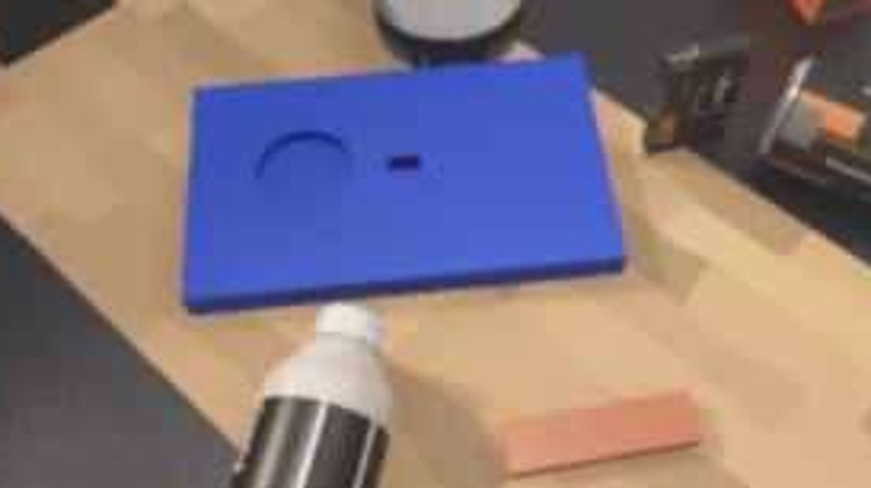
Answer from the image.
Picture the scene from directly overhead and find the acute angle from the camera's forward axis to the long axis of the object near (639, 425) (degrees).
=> 85
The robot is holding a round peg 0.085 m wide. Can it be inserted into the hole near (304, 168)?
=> No
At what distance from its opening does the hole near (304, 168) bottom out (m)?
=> 0.007
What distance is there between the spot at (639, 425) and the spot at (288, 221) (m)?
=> 0.192
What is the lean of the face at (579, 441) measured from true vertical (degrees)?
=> 89
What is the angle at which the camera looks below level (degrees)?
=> 57
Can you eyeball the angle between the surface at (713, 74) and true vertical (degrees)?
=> 0
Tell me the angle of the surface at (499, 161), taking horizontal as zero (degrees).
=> 0
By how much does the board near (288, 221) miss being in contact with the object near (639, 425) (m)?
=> 0.067
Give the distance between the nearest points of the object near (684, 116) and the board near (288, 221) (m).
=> 0.024
